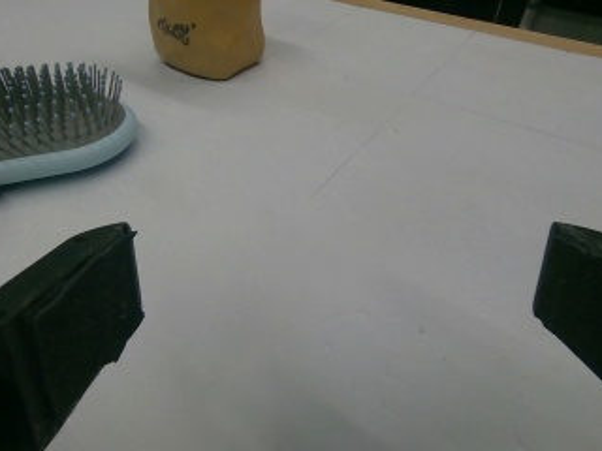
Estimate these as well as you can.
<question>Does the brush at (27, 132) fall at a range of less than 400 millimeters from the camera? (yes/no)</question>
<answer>Yes.</answer>
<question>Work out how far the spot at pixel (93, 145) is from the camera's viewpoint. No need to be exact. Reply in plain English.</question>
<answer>The spot at pixel (93, 145) sits about 210 millimeters away.</answer>
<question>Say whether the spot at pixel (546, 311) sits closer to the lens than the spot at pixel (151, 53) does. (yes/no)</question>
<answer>Yes.</answer>
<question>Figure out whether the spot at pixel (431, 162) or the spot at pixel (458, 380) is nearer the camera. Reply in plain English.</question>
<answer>Looks like the spot at pixel (458, 380).</answer>
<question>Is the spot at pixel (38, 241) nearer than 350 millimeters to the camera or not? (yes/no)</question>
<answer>Yes.</answer>
